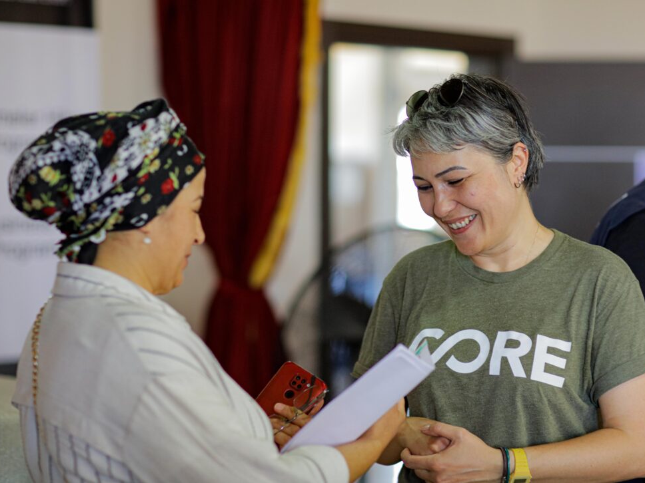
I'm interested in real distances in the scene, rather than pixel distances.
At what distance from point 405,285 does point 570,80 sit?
306 centimetres

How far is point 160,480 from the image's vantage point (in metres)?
0.96

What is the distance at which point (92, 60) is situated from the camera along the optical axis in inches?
126

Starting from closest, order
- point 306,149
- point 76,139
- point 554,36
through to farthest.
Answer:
point 76,139, point 306,149, point 554,36

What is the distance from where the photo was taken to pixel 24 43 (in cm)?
309

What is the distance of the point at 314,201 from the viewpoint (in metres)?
3.95

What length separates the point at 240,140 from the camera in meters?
3.62

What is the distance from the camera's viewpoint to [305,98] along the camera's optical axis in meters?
3.73

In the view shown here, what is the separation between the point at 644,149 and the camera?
427 cm

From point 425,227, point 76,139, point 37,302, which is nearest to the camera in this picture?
point 76,139

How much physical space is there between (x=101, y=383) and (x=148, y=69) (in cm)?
274

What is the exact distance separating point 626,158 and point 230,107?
222 centimetres

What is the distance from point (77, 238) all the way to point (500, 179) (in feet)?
2.57

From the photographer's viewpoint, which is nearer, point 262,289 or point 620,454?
point 620,454

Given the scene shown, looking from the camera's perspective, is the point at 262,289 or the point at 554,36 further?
the point at 554,36

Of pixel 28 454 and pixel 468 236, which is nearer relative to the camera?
pixel 28 454

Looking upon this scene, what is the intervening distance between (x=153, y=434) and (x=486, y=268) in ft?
2.61

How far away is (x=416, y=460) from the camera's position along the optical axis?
1379 millimetres

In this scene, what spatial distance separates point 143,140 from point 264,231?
2.68m

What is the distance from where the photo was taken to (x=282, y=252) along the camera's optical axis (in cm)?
387

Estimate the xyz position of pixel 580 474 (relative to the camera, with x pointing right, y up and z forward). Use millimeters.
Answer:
(442, -399, 1322)

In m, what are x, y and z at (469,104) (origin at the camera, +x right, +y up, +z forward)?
(0.27, 0.25, 1.43)

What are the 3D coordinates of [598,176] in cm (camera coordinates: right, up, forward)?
(153, 36, 428)
